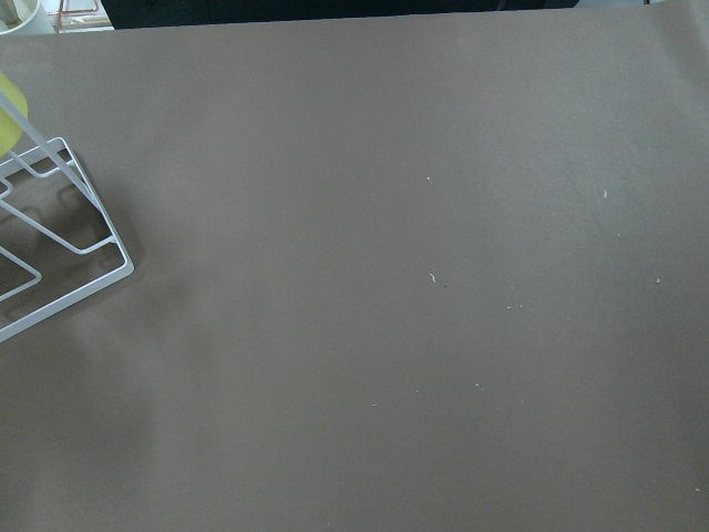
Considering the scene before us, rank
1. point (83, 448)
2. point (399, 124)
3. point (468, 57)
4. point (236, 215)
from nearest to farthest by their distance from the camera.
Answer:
point (83, 448) → point (236, 215) → point (399, 124) → point (468, 57)

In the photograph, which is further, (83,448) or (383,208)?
(383,208)

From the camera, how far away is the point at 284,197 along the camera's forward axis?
41.4 centimetres

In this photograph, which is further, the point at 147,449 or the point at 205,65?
the point at 205,65

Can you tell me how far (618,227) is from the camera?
416 millimetres

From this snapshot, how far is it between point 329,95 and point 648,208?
0.932ft

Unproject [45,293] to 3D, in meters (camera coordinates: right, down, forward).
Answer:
(-0.226, 0.018, 0.375)

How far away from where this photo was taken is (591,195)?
425mm

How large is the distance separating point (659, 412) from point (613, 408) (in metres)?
0.03

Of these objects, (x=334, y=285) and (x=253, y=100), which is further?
(x=253, y=100)

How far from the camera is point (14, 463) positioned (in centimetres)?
33.5

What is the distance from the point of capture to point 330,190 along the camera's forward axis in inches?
16.45

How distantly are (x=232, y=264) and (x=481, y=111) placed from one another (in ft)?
0.83

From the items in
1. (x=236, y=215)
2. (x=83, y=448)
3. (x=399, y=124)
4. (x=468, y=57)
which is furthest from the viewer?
(x=468, y=57)

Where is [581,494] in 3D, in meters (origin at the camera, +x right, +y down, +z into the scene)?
(0.151, 0.151, 0.343)

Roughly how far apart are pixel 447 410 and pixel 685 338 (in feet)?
0.63

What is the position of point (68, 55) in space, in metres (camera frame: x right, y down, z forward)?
(-0.255, -0.189, 0.456)

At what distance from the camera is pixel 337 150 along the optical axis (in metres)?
0.43

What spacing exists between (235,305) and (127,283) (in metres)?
0.08

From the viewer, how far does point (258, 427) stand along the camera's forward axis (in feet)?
1.15

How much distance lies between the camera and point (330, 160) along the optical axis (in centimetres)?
42.8

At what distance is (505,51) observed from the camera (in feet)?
1.56

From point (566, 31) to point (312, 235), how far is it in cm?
31.9
